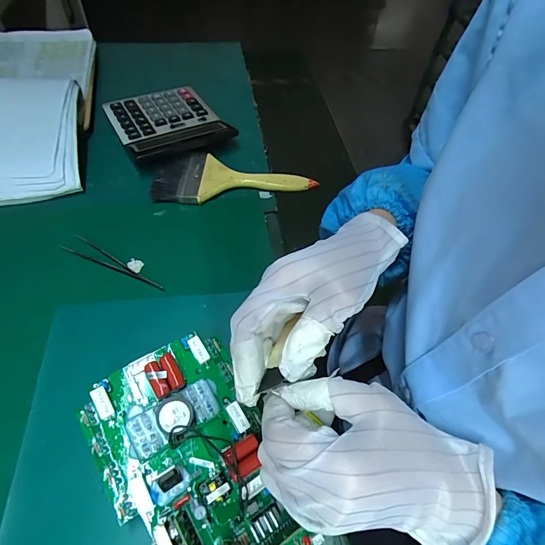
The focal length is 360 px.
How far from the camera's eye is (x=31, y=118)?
0.454 metres

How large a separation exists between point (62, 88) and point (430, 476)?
0.586m

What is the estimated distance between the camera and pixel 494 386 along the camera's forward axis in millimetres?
194

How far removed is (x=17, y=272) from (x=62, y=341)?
16.4 cm

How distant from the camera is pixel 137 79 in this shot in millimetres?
745

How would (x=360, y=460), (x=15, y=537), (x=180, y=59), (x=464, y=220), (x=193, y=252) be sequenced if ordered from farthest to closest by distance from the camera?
(x=180, y=59) > (x=193, y=252) > (x=15, y=537) > (x=464, y=220) > (x=360, y=460)

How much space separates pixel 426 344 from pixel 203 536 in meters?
0.200

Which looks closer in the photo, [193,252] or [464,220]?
[464,220]

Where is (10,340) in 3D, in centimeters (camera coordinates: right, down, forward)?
(-30.3, 7.8, 41.1)

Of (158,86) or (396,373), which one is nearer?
(396,373)

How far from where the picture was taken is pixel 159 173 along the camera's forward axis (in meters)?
0.462

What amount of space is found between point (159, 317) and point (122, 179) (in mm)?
227

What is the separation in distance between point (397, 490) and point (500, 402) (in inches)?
2.86

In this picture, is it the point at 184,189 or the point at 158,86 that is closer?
the point at 184,189

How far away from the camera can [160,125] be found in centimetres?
51.8

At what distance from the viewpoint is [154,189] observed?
44.8 cm

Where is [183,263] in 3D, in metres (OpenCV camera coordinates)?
(-0.100, -0.010, 0.403)

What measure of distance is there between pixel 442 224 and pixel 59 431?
33.7 cm

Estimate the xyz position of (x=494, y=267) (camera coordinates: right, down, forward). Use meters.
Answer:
(0.125, -0.003, 0.200)

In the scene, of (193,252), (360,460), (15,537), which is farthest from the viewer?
(193,252)

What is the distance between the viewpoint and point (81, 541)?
0.256 meters

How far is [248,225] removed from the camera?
446 mm

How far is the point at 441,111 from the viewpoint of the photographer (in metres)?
0.312
